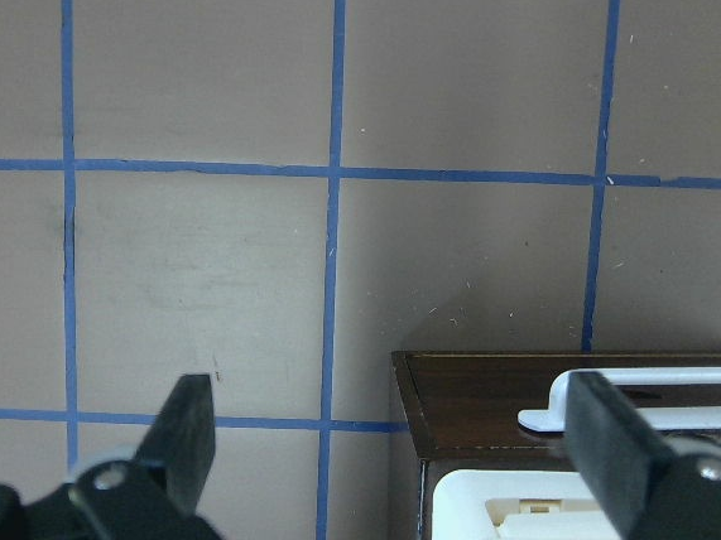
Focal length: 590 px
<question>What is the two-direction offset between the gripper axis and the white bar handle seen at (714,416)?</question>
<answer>21.7 cm right, 11.9 cm down</answer>
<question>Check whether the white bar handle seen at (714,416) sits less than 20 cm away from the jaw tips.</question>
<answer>nope</answer>
